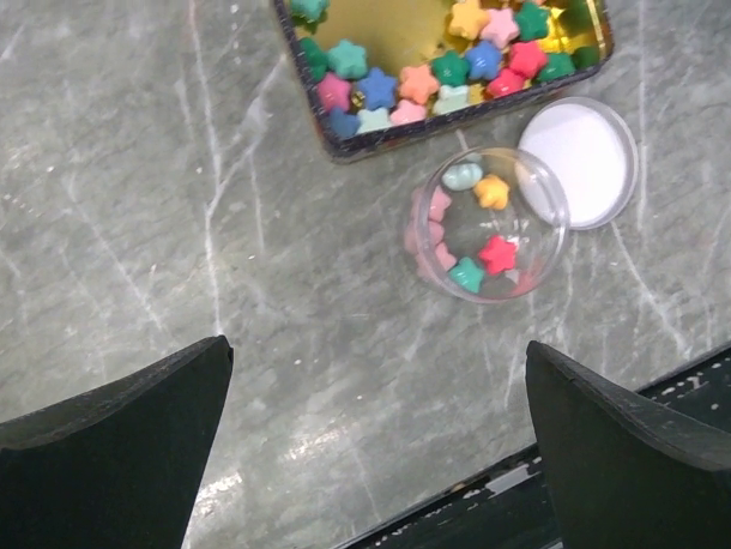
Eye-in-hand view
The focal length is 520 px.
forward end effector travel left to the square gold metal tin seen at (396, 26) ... 24 cm.
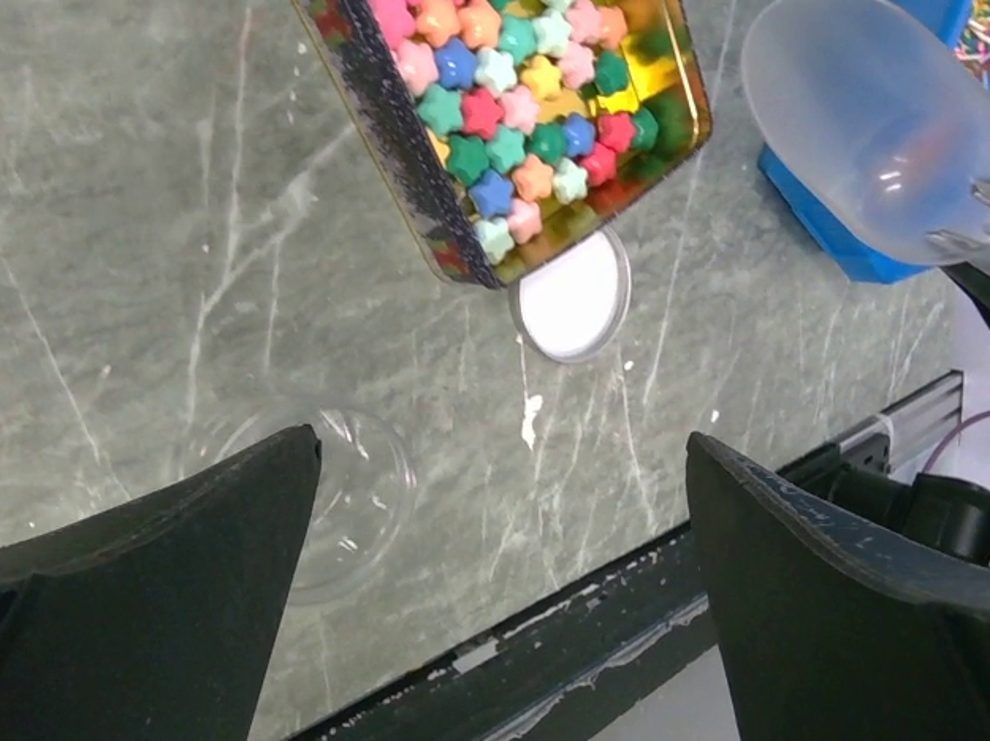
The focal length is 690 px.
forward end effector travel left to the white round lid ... 20 cm.
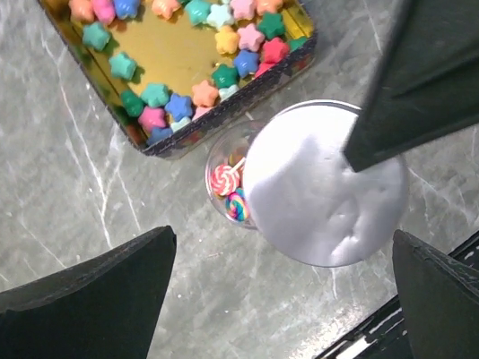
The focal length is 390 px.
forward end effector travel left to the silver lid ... 3 cm.
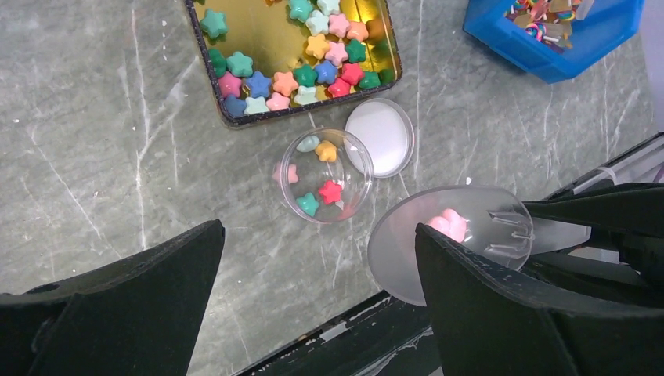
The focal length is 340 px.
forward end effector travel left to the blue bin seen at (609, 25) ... 31 cm.
